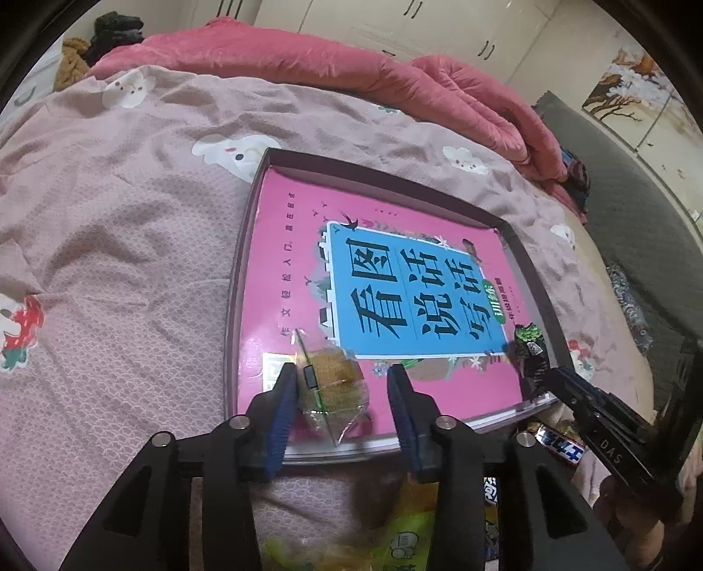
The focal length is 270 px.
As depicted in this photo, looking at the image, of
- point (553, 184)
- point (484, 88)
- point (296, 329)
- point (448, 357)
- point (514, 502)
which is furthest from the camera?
point (553, 184)

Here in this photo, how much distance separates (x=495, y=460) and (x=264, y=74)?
2.031 ft

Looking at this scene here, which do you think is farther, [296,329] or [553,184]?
[553,184]

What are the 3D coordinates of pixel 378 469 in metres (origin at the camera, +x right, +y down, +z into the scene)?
(0.017, 0.091, 0.125)

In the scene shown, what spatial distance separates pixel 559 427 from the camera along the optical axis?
0.17 m

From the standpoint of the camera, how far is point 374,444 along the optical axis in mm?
133

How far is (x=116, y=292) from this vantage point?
4.90 inches

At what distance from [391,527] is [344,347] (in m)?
0.10

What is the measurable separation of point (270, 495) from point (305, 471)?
21 millimetres

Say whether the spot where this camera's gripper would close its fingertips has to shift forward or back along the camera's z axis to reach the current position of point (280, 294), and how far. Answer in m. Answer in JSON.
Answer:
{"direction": "forward", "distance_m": 0.033}

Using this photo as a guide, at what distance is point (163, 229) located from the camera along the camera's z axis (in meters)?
0.15

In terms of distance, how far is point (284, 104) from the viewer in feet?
0.92

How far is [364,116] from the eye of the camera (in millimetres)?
336

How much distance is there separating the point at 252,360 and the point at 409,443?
94mm

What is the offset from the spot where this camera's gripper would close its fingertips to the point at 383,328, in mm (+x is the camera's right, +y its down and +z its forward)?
(25, -16, 47)

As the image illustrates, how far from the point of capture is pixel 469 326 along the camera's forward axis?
20.8 centimetres

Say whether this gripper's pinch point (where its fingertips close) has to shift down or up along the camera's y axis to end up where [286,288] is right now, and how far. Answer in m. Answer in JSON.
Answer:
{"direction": "up", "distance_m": 0.042}

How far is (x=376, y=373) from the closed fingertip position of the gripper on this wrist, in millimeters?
35

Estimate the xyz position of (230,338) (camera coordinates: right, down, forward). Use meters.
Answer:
(-0.052, 0.017, 0.113)

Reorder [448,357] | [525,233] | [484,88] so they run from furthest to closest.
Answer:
[484,88] → [525,233] → [448,357]

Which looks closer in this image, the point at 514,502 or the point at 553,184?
the point at 514,502

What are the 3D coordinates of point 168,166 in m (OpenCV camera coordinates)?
(-0.152, -0.115, 0.174)

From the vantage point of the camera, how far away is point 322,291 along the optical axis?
177 mm

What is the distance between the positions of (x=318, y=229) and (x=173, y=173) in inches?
4.96

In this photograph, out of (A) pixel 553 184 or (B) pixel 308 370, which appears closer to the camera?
(B) pixel 308 370

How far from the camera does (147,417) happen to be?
89 millimetres

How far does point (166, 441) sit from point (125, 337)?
0.293ft
